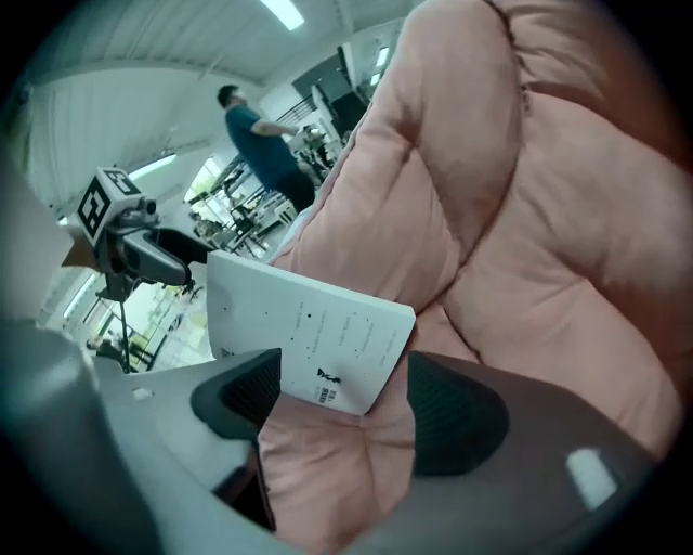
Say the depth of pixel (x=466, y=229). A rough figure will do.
15 cm.
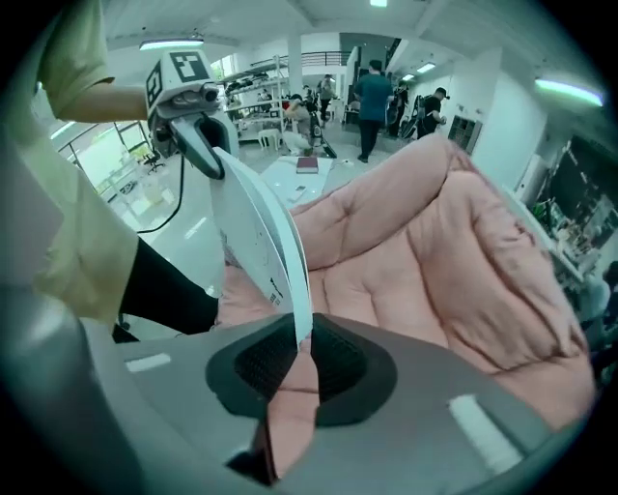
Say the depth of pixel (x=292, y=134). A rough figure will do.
212 cm.
